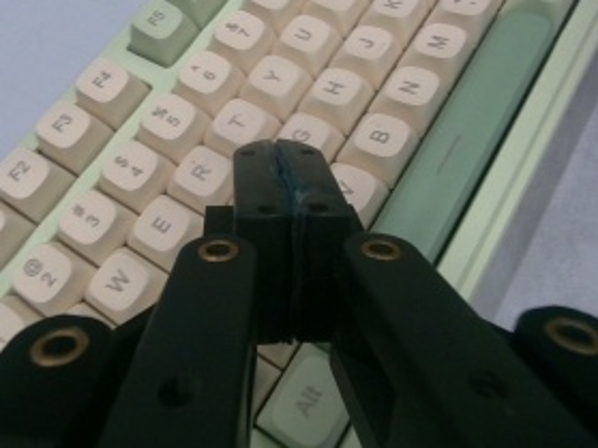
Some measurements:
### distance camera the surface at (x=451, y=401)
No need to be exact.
approximately 52 mm

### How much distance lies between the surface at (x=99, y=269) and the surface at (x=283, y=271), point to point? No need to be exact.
approximately 60 mm

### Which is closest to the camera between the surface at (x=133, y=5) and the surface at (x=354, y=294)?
the surface at (x=354, y=294)

